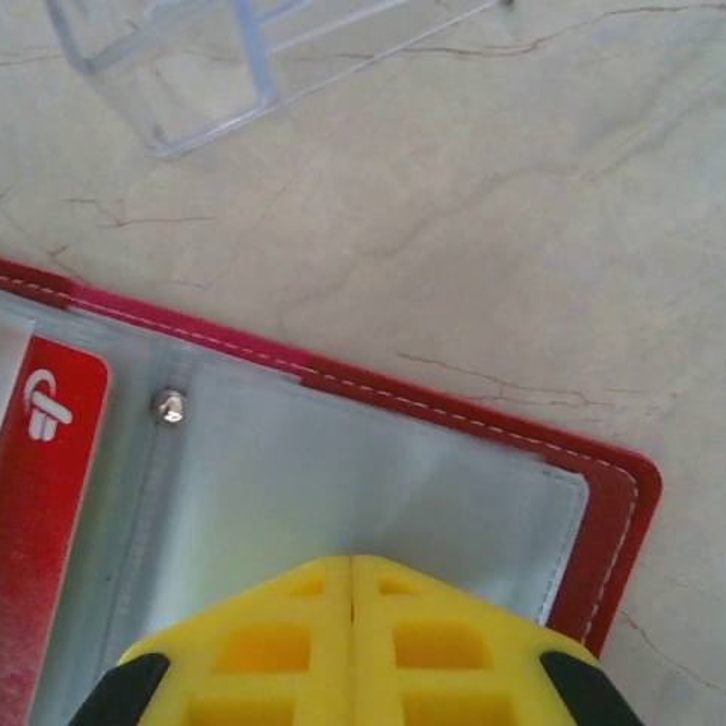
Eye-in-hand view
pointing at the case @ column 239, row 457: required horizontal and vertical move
left: 1.9 cm, up: 1.4 cm
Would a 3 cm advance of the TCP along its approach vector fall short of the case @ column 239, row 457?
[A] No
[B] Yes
[A]
